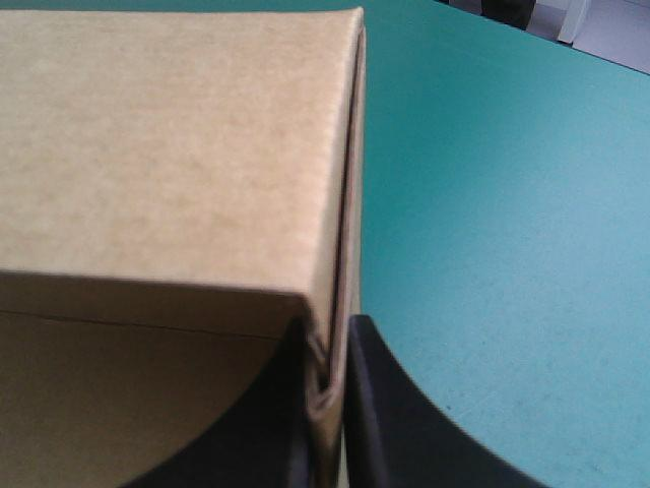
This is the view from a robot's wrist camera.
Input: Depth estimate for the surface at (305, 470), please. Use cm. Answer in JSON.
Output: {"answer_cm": 6.4}
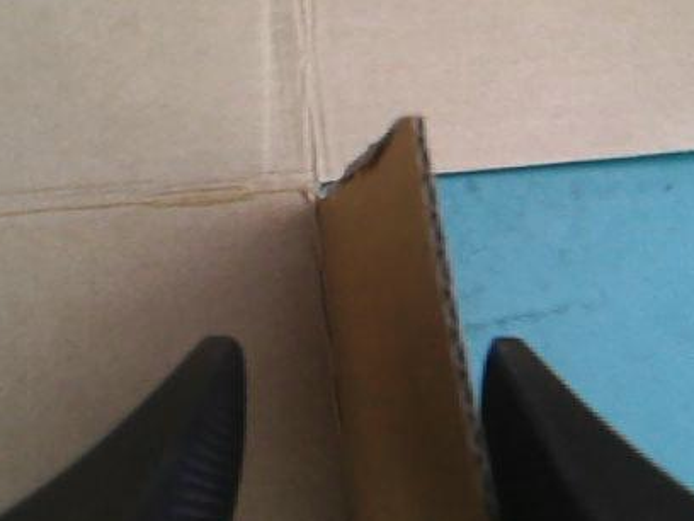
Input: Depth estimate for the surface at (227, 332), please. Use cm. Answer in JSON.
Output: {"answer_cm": 17.7}
